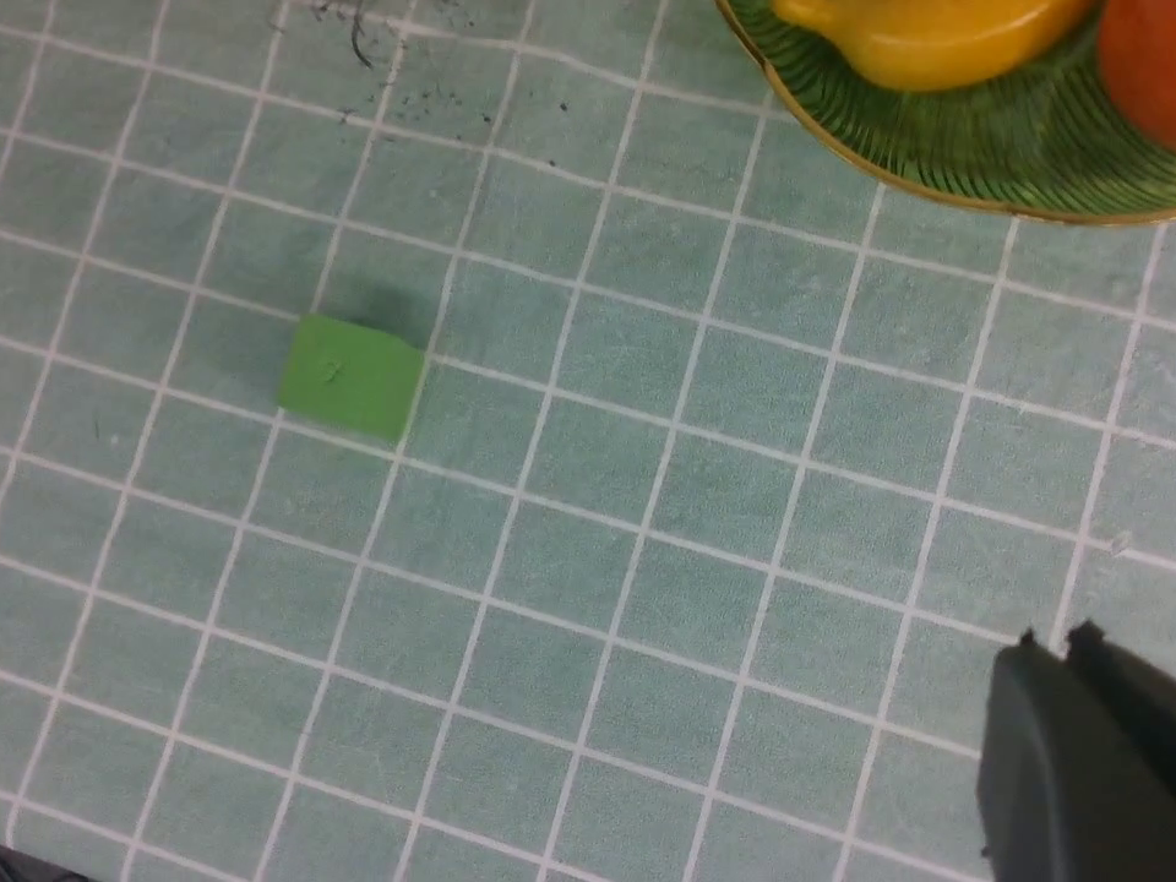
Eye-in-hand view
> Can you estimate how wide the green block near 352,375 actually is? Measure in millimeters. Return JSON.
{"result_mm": 47}
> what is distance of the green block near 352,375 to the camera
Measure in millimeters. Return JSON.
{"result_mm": 387}
